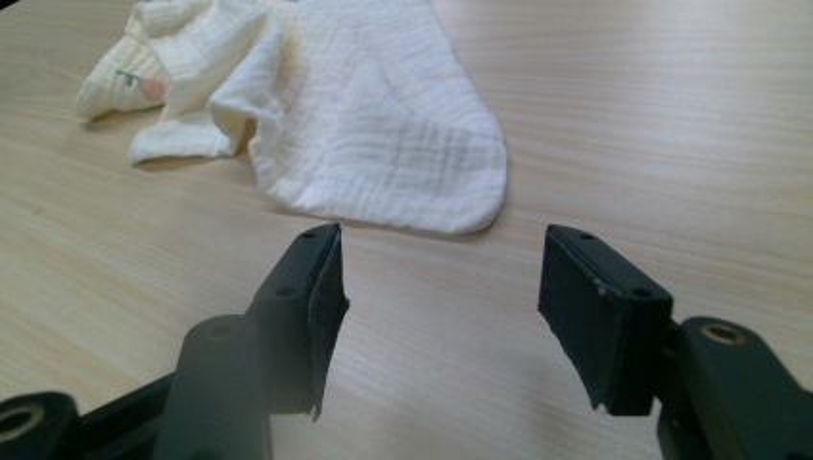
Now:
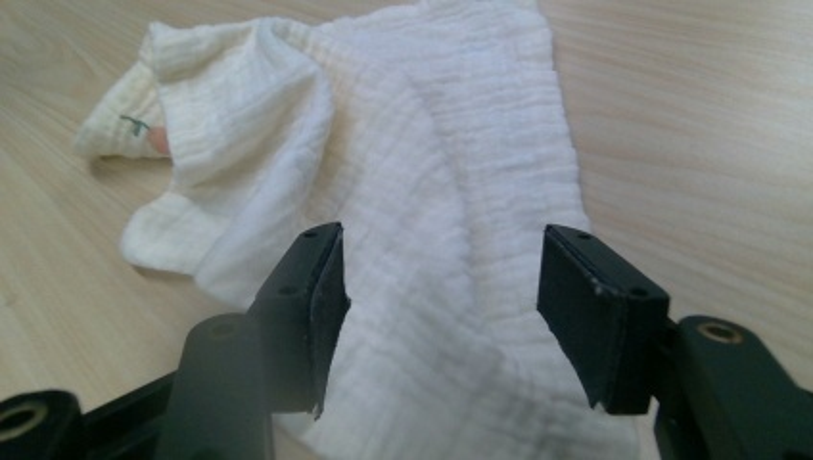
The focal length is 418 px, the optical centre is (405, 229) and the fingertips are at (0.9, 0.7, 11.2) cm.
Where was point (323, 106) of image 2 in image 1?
[275, 28]
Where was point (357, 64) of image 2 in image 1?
[294, 10]
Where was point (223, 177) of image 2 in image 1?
[205, 101]
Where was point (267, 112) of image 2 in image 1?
[235, 42]
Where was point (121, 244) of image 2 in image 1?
[131, 148]
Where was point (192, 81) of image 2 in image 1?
[173, 36]
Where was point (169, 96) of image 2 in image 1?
[158, 45]
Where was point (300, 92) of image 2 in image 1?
[257, 27]
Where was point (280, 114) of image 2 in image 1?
[245, 43]
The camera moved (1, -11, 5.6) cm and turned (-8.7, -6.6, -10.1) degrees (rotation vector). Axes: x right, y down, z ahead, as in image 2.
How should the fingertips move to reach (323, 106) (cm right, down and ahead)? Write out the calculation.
Same point in image 1: (275, 28)
Lens distortion: small
Corrected for the turn = (275, 28) rotated by (8.7, 6.6, 10.1) degrees = (362, -68)
Disparity in y = -68 − 106 = -174 px
Pixels from centre = -68 − 229 = -297 px
Depth = (focal length × move down − pixels from centre × move ahead) / disparity = (418 × (-11) − (-297) × 5.6) / (-174) = (-4598 − (-1663.2)) / (-174) = -2934.8 / (-174) = 16.9 cm
Right of the camera = (x − centre x) × depth / focal length = (323 − 405) × 16.9 / 418 = -3.3 cm
Down from the camera = (y − centre y) × depth / focal length = (106 − 229) × 16.9 / 418 = -5.0 cm
From the fingertips = (right, down, depth) − fingertips = (-3.3, -5.0, 16.9) − (0.9, 0.7, 11.2) = (-4.2, -5.7, 5.7) cm
Would the fingertips close on that exact spot? no
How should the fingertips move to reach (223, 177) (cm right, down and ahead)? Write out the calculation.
Same point in image 1: (205, 101)
Lens distortion: small
Corrected for the turn = (205, 101) rotated by (8.7, 6.6, 10.1) degrees = (281, 5)
Disparity in y = 5 − 177 = -172 px
Pixels from centre = 5 − 229 = -224 px
Depth = (focal length × move down − pixels from centre × move ahead) / disparity = (418 × (-11) − (-224) × 5.6) / (-172) = (-4598 − (-1254.4)) / (-172) = -3343.6 / (-172) = 19.4 cm
Right of the camera = (x − centre x) × depth / focal length = (223 − 405) × 19.4 / 418 = -8.4 cm
Down from the camera = (y − centre y) × depth / focal length = (177 − 229) × 19.4 / 418 = -2.4 cm
From the fingertips = (right, down, depth) − fingertips = (-8.4, -2.4, 19.4) − (0.9, 0.7, 11.2) = (-9.3, -3.1, 8.2) cm
Would the fingertips close on that exact spot? no
